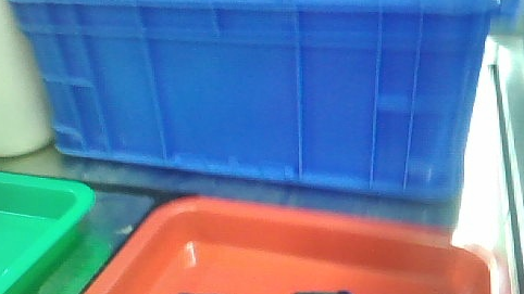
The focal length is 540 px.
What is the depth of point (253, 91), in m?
0.459
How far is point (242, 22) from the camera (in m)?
0.426
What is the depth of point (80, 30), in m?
0.477
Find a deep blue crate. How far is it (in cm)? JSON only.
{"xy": [319, 65], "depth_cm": 42.7}
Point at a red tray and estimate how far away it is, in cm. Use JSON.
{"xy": [434, 293], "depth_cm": 36.5}
